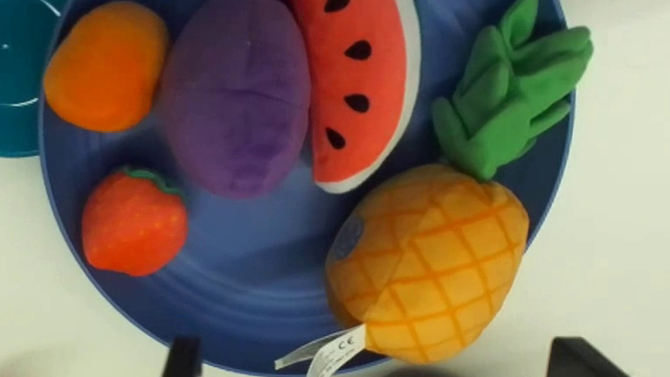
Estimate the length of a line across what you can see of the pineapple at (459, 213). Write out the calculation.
True size ~ 16.5 cm
Edges: (366, 344), (588, 34)
Size in pixels = sqrt((588 - 366)**2 + (344 - 34)**2) = 381 px
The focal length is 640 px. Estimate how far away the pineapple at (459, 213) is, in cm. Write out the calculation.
Distance from the camera = focal length * true size / size in pixels = 640 * 16.5 / 381 = 27.7 cm
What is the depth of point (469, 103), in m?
0.297
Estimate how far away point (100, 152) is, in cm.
32.2
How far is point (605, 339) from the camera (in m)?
0.400
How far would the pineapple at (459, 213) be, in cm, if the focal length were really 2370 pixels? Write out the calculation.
Distance from the camera = focal length * true size / size in pixels = 2370 * 16.5 / 381 = 102.6 cm
